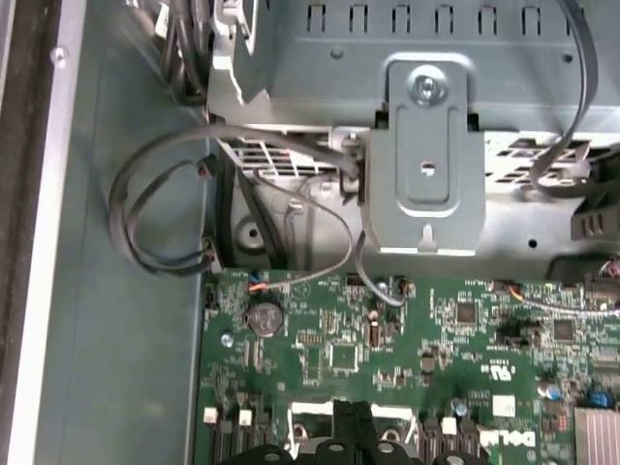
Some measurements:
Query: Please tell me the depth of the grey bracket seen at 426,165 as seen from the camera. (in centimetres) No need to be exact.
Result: 16 cm.
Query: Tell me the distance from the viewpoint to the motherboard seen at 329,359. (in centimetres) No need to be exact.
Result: 23 cm.
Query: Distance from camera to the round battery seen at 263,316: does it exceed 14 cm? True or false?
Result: True.
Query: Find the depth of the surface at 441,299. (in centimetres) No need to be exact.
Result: 23 cm.
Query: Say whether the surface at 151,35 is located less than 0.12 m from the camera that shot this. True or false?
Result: False.
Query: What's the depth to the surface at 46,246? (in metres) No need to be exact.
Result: 0.10 m.
